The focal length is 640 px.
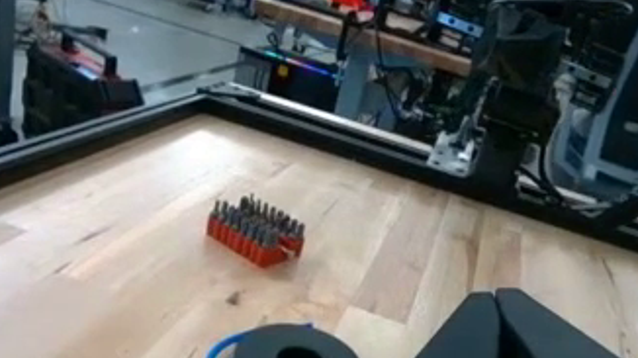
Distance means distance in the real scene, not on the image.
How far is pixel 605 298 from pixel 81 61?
2.15 meters

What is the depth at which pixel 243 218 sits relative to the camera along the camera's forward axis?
0.50 meters

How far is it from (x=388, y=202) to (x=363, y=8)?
1770 millimetres

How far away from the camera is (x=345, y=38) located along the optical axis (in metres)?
2.19

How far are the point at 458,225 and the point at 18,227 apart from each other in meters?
0.39

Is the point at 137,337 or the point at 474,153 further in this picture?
the point at 474,153

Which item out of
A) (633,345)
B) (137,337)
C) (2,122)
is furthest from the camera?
(2,122)

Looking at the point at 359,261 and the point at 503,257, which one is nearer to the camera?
the point at 359,261

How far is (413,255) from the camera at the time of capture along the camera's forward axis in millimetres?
561

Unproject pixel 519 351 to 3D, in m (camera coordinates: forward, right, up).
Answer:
(0.079, 0.026, -0.022)

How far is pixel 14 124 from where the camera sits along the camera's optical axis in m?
2.55

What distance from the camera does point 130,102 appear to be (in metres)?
2.25

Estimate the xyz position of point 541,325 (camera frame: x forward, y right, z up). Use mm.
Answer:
(82, 30, -20)

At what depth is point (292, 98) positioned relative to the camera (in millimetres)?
2573

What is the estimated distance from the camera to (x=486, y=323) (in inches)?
3.34

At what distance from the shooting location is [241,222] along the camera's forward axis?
49.6 centimetres

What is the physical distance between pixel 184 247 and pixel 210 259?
0.079ft

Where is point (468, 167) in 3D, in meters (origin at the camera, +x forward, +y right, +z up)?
(0.765, 0.185, 0.015)

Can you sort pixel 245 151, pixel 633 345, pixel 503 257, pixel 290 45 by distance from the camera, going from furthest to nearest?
1. pixel 290 45
2. pixel 245 151
3. pixel 503 257
4. pixel 633 345

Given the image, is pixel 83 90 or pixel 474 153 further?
pixel 83 90

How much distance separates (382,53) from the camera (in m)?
2.19

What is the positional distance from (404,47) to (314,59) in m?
0.51

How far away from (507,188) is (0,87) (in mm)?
2012
